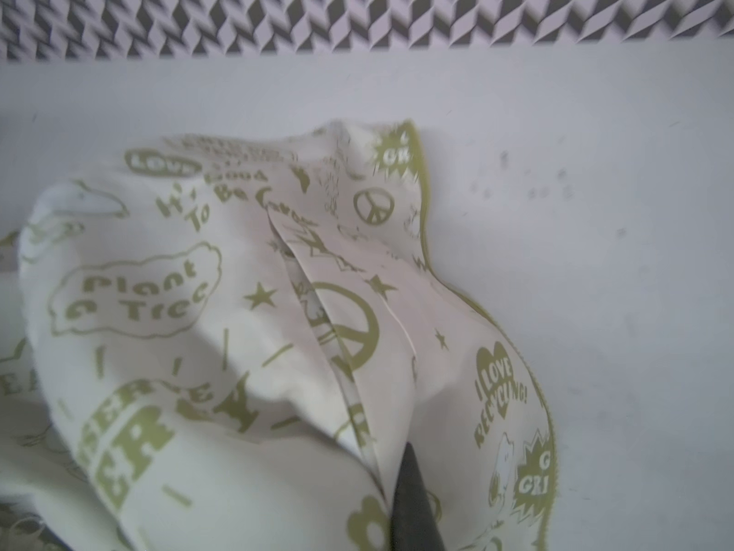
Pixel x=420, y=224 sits 24.8 cm from the camera.
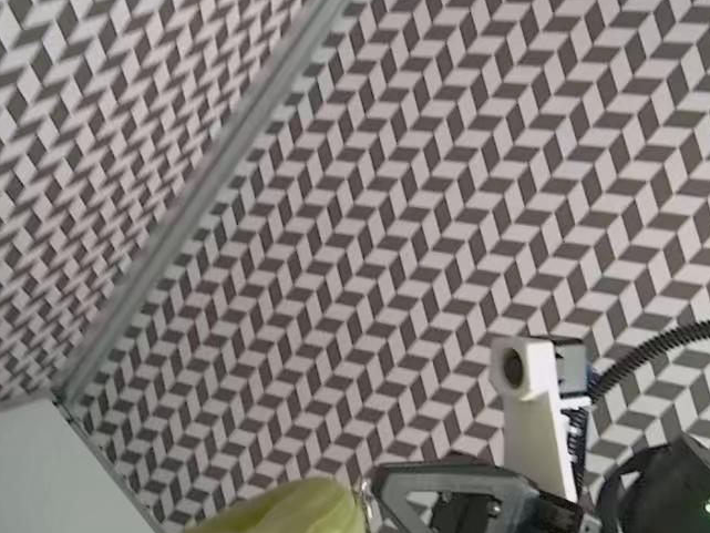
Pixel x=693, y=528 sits 42.9 cm from the camera.
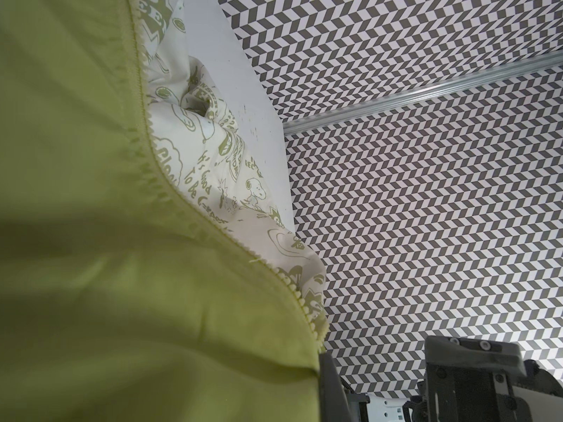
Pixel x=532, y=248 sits 59.3 cm from the camera.
